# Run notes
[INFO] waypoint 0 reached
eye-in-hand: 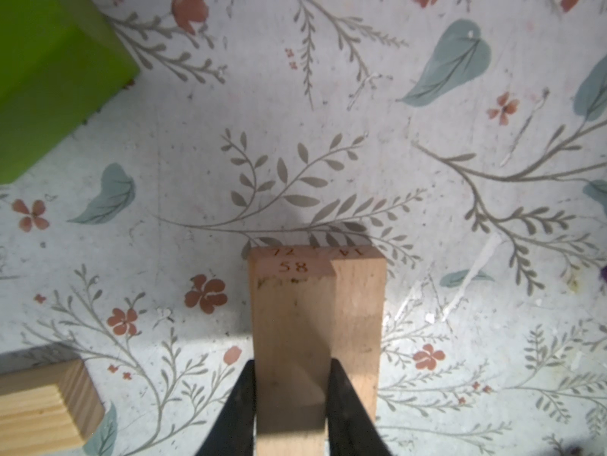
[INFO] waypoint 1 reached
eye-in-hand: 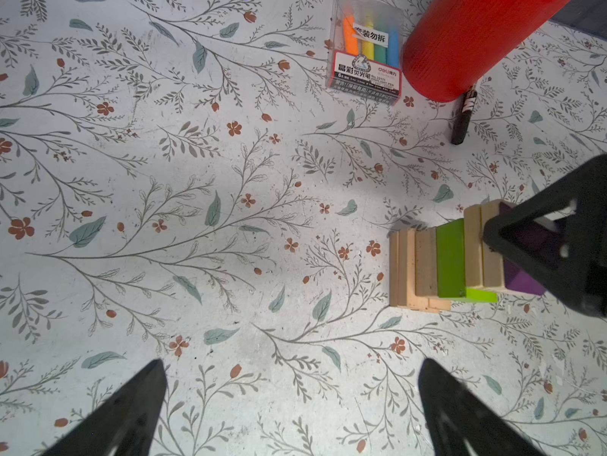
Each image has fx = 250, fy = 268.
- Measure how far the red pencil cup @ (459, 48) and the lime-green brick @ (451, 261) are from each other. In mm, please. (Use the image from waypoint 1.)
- 236 millimeters.
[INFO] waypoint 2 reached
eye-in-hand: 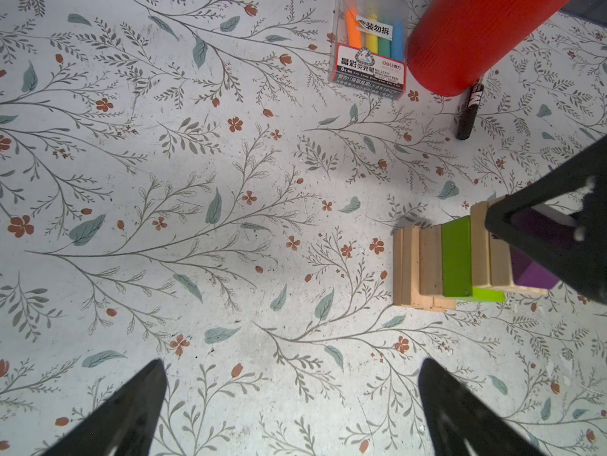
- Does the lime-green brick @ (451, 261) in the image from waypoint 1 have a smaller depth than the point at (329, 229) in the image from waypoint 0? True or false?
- False.
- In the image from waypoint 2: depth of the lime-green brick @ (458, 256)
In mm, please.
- 214 millimeters.
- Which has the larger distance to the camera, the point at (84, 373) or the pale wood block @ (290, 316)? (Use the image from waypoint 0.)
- The point at (84, 373).
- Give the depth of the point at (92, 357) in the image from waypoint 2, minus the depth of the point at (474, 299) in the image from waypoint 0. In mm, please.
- 83 millimeters.
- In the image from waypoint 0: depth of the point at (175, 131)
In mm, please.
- 89 millimeters.
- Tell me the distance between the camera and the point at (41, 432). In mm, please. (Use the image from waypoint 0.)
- 95 millimeters.
